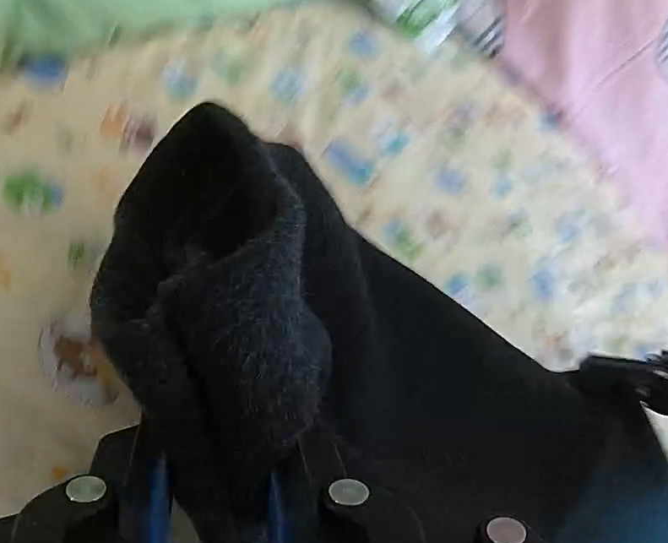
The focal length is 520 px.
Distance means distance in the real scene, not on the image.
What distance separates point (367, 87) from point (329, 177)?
137mm

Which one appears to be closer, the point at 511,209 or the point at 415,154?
the point at 415,154

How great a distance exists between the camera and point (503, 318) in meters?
0.346

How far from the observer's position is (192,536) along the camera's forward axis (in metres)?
0.140

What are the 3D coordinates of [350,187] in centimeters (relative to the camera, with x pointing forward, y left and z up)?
(31.6, -1.1, 5.1)

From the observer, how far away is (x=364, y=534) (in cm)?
7.1

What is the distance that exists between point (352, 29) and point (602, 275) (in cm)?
36.4

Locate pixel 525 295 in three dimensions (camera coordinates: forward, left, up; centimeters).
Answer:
(38.3, -14.9, -1.9)

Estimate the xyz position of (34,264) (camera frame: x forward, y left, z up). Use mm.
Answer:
(159, 103, 2)

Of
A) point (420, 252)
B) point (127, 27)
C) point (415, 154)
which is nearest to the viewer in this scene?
point (127, 27)

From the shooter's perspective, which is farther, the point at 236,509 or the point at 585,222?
the point at 585,222

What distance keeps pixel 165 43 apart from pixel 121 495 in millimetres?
289

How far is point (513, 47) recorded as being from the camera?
0.566 meters

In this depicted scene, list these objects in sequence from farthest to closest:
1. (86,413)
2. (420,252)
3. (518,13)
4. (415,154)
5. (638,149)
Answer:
(638,149) > (518,13) > (415,154) > (420,252) > (86,413)

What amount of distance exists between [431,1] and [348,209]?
309 mm

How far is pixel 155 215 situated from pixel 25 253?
0.074m

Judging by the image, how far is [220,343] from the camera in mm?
92

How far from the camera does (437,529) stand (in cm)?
7.8

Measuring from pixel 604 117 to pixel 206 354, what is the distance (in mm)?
691

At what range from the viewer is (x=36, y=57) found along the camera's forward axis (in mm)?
208

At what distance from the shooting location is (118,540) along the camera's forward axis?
67 millimetres

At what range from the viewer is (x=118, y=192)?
0.666ft

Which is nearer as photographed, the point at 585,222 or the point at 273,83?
the point at 273,83
